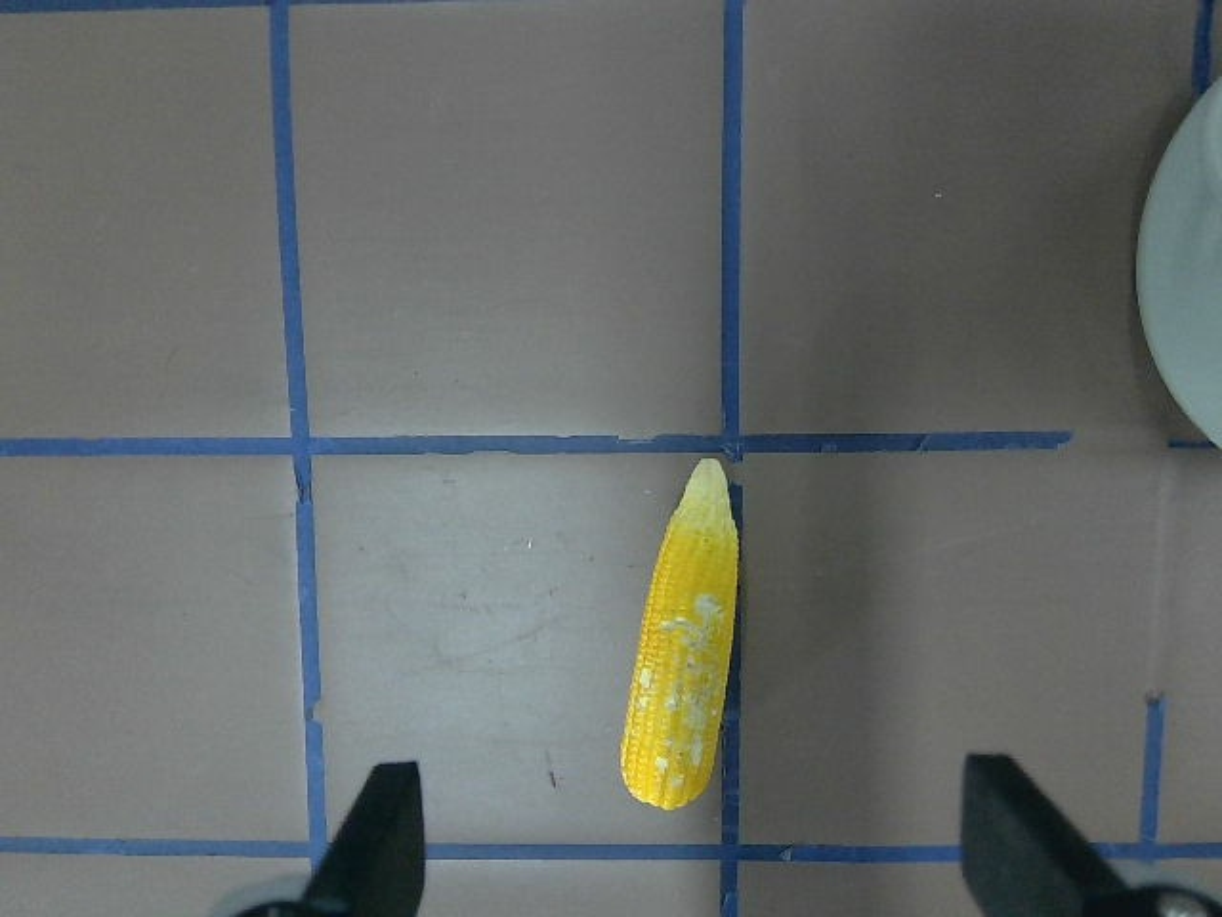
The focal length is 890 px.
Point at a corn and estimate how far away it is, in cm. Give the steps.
Position in the image: (676, 698)
Endpoints: (659, 806), (715, 461)
Size in pixels = √((715 − 659)² + (806 − 461)²) = 350 px
Actual size ≈ 18.4 cm
Depth = focal length × actual size ÷ size in pixels = 890 × 18.4 ÷ 350 = 46.8 cm
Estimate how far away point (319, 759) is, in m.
0.518
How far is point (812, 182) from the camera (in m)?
0.470
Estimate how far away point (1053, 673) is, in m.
0.500
